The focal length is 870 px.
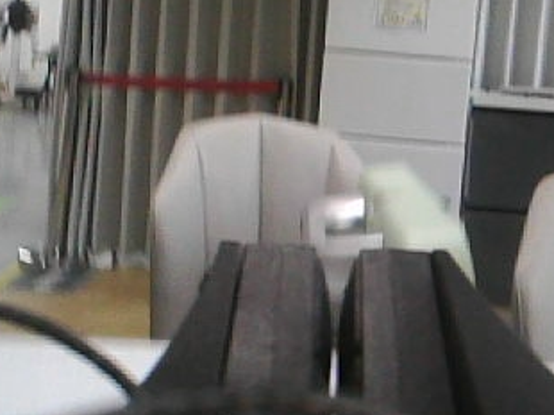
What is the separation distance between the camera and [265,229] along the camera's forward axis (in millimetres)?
1785

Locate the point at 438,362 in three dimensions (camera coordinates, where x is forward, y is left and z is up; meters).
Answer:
(0.093, -0.017, -0.016)

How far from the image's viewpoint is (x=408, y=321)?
0.326 ft

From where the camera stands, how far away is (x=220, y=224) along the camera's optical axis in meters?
1.734

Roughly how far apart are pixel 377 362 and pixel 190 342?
0.064 ft

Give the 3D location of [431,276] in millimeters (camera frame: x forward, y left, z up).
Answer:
(107, -19, -8)

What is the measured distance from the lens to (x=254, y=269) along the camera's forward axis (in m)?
0.107

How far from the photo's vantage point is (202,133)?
1.751 m

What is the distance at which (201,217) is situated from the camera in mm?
1706

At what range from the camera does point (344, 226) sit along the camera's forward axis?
49.9cm

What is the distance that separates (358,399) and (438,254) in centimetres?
3.1

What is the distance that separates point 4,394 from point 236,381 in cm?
73.4

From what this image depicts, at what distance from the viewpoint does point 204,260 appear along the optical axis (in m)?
1.710

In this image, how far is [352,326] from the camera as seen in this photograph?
0.101 meters

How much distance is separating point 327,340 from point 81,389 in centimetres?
73.3

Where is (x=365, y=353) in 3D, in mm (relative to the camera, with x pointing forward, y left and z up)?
(94, -9, -15)

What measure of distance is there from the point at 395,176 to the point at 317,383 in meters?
0.442
